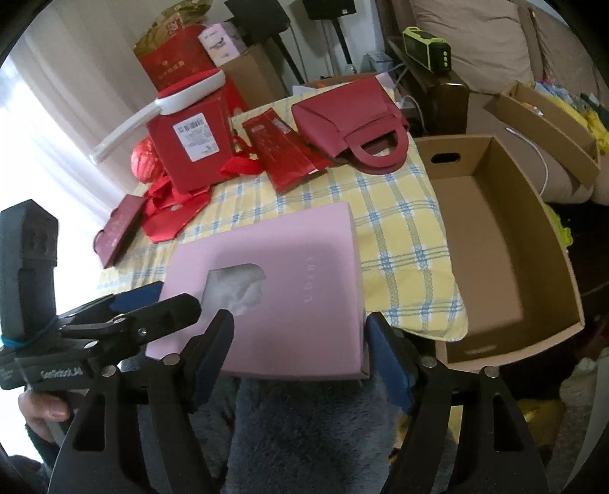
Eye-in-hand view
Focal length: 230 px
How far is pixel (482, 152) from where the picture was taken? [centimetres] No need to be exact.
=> 34 cm from the camera.
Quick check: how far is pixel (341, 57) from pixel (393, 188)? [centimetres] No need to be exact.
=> roughly 104 cm
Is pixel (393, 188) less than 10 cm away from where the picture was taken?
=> no
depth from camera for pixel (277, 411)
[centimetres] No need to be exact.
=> Its depth is about 14 cm.
